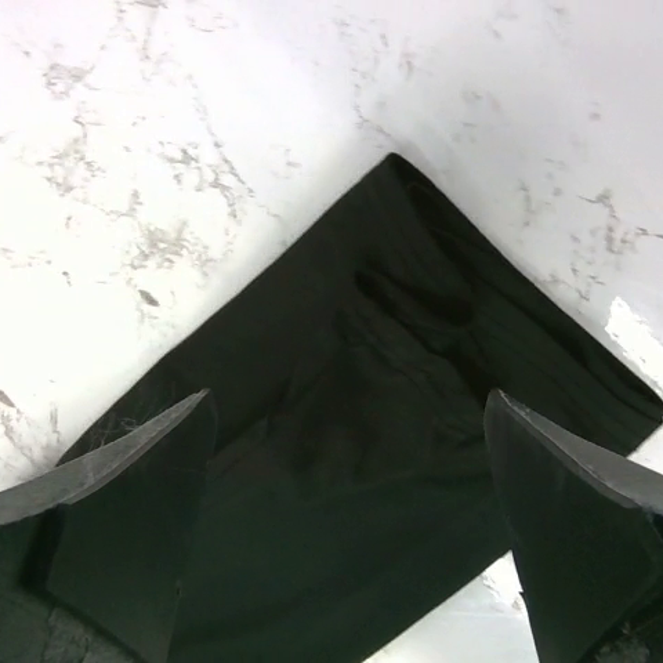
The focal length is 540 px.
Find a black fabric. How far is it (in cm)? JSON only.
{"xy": [350, 369], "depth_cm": 23.5}
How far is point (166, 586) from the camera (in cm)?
11.1
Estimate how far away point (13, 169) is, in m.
0.296
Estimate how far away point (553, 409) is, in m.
0.211
